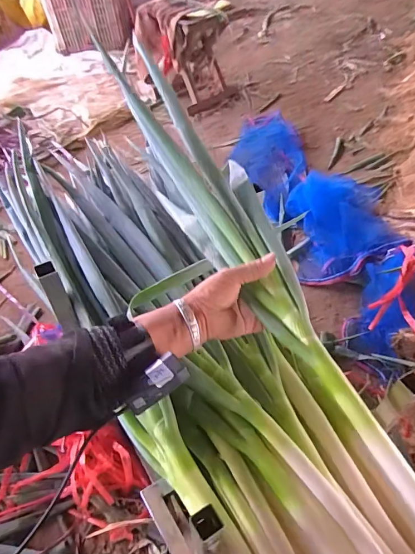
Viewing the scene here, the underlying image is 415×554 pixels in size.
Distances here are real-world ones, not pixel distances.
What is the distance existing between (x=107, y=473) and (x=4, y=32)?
209.3 centimetres

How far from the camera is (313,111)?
1.787m

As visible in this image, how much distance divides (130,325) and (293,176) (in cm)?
112.6

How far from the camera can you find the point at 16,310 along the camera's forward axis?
42.06 inches

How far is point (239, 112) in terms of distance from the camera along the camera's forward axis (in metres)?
1.789

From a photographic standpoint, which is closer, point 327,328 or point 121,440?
point 121,440

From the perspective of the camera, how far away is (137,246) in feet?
2.161

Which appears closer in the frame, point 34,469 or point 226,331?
point 226,331

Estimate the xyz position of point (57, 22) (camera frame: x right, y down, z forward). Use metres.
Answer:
(-0.688, -1.136, 1.979)

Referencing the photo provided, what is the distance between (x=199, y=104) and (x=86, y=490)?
5.356ft

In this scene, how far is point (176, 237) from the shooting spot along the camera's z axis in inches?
26.21

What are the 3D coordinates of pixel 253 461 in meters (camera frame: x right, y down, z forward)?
(0.059, 0.239, 0.471)

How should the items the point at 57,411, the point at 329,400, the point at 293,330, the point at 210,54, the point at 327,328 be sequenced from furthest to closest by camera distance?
the point at 210,54 → the point at 327,328 → the point at 329,400 → the point at 293,330 → the point at 57,411

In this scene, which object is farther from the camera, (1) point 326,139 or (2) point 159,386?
(1) point 326,139

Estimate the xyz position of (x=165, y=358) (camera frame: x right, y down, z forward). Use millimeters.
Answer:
(-45, 88, 403)

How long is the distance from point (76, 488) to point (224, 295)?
530 mm

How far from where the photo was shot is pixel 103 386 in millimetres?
377

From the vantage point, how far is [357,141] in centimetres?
161.5

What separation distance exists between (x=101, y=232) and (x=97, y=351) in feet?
1.031

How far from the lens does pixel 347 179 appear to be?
4.638ft

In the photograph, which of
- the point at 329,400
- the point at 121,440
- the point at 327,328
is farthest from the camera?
the point at 327,328

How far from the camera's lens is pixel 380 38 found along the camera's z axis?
230.4cm

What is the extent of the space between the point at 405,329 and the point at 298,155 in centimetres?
80.0
